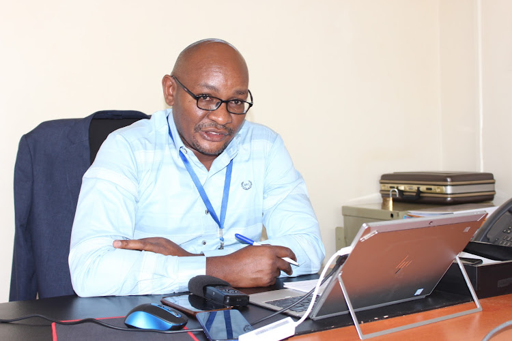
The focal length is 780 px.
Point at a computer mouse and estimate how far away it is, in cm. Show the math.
Position in the image: (155, 318)
Edge pixels: (126, 316), (188, 320)
Apparent size = √((188 − 126)² + (320 − 316)²) = 62 px
Real size ≈ 8.9 cm
Depth = focal length × real size / apparent size = 780 × 8.9 / 62 = 112.0 cm
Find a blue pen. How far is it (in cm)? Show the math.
Position in the image: (259, 244)
Edge pixels: (235, 234), (297, 264)
Apparent size = √((297 − 235)² + (264 − 234)²) = 69 px
Real size ≈ 13.1 cm
Depth = focal length × real size / apparent size = 780 × 13.1 / 69 = 148.1 cm
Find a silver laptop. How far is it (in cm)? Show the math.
Position in the image: (388, 264)
Edge pixels: (253, 303), (485, 215)
Apparent size = √((485 − 253)² + (303 − 215)²) = 248 px
Real size ≈ 37.1 cm
Depth = focal length × real size / apparent size = 780 × 37.1 / 248 = 116.7 cm
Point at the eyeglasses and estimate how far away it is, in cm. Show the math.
Position in the image: (217, 101)
Edge pixels: (171, 76), (248, 109)
Apparent size = √((248 − 171)² + (109 − 76)²) = 84 px
Real size ≈ 17.5 cm
Depth = focal length × real size / apparent size = 780 × 17.5 / 84 = 162.5 cm
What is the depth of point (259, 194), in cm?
171.7
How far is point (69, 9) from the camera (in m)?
1.944
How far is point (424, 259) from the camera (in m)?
1.197
